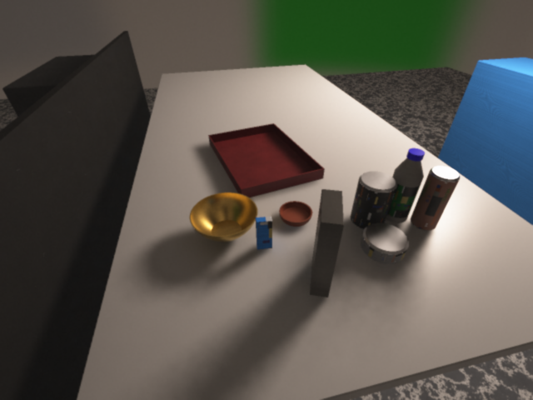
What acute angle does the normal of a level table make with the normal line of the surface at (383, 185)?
1°

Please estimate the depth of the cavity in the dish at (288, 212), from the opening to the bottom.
0.014 m

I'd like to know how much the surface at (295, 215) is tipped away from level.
0°

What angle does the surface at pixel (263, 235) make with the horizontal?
90°

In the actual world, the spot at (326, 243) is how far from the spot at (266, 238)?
0.172 m

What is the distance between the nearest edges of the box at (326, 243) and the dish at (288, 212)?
0.089 m

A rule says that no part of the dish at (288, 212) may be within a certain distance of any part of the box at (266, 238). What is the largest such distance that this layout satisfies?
0.061 m

